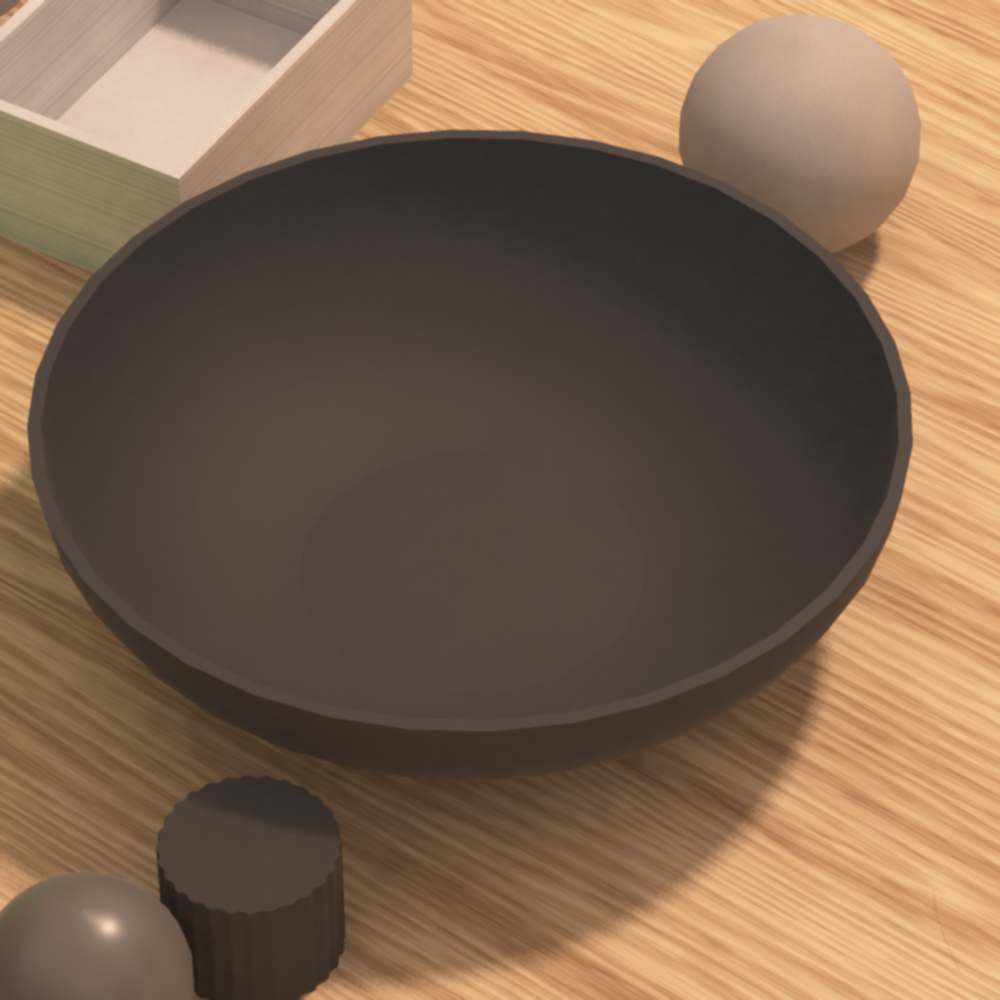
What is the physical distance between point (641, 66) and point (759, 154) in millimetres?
98

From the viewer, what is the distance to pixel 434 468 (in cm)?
101.9

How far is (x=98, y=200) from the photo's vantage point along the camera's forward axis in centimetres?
105.6

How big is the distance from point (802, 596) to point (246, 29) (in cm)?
25.3

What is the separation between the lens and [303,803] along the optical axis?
912 mm

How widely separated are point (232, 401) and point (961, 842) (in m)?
0.197

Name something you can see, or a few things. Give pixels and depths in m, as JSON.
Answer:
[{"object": "cap", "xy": [254, 887], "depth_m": 0.896}, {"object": "bowl", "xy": [470, 450], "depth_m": 1.023}]

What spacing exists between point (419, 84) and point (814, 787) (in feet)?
0.824

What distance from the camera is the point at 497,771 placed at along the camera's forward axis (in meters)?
0.911

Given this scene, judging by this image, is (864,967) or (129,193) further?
(129,193)

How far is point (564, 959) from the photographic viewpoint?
3.019 feet

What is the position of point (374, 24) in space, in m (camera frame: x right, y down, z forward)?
(-0.030, -0.115, 1.098)

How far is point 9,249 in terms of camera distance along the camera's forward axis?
108.0 cm

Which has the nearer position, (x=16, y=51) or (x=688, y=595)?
(x=688, y=595)

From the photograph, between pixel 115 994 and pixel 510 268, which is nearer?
pixel 115 994

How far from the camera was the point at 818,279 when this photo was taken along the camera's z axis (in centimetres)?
100.0

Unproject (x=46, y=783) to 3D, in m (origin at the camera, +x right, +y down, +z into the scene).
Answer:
(-0.095, 0.060, 0.956)

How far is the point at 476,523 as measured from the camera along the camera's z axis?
100.6 centimetres
